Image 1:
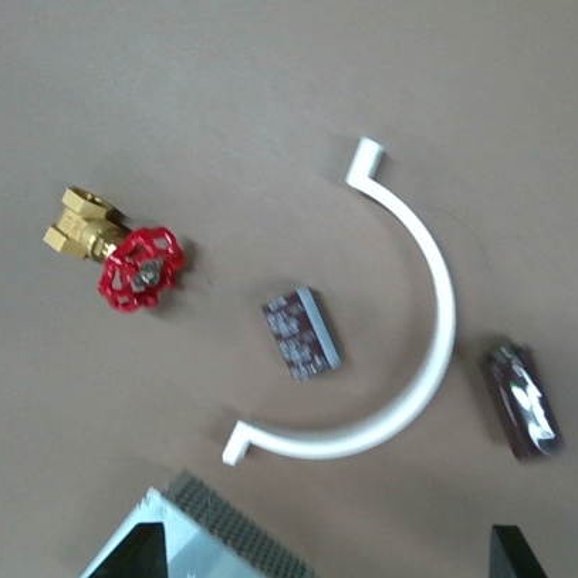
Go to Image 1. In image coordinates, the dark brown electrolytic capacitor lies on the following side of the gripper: right.
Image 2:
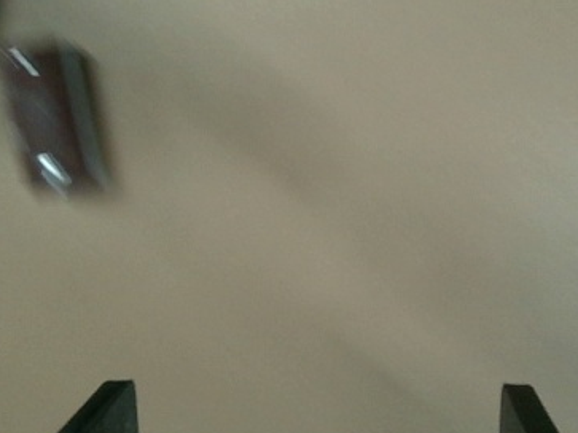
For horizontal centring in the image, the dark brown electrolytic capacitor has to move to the right.
